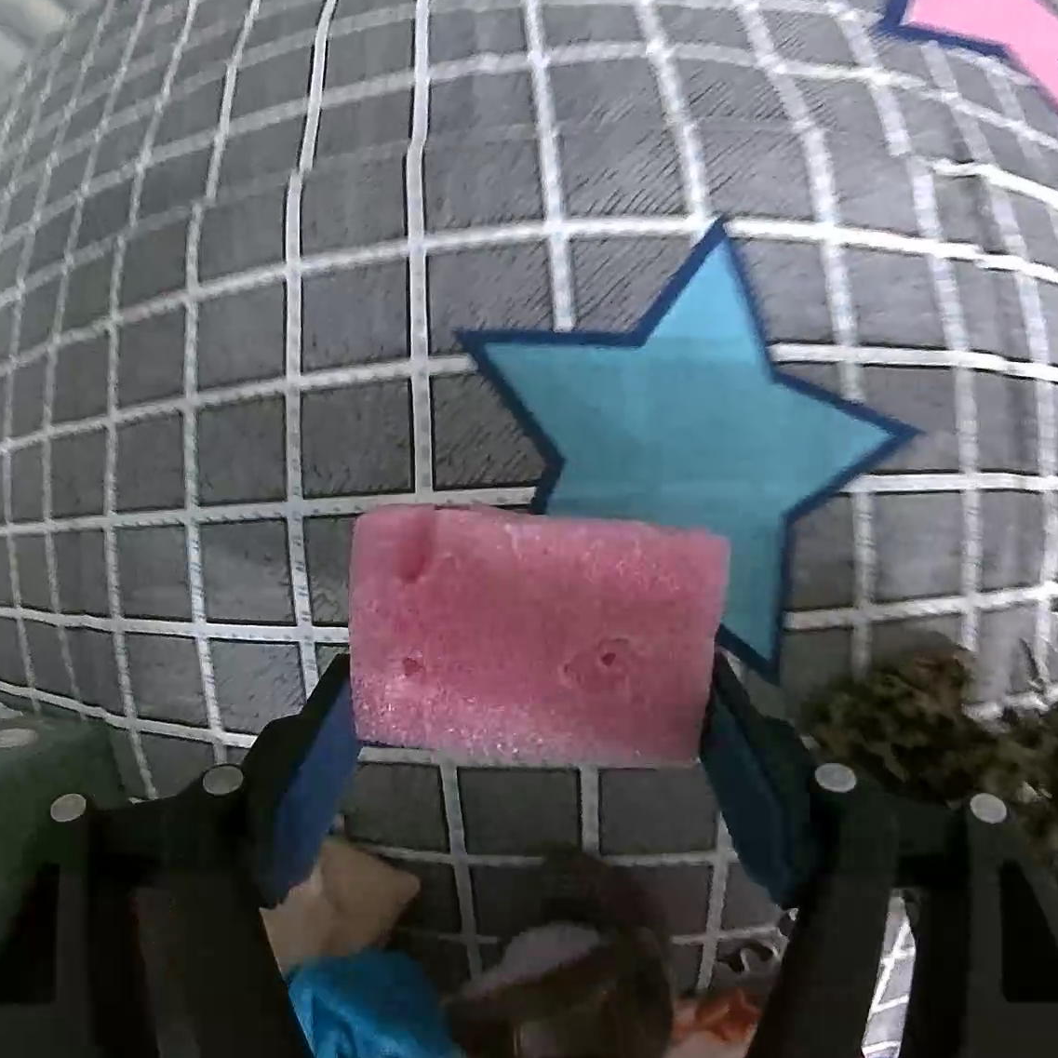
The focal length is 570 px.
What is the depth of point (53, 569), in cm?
17.8
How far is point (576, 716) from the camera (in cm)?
9.7
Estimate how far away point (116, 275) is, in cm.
16.9
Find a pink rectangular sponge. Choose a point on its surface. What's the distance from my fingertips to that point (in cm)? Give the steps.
Where the fingertips would meet: at (526, 669), depth ≈ 13.1 cm
Pink rectangular sponge: at (502, 634), depth ≈ 9.7 cm
Forward = object depth − fingertip depth = 9.7 − 13.1 = -3.4 cm
Right of the fingertips ≈ -0.4 cm
Down from the fingertips ≈ -1.5 cm
Distance = √(forward² + right² + down²) = √((-3.4)² + (-0.4)² + (-1.5)²) = 3.7 cm
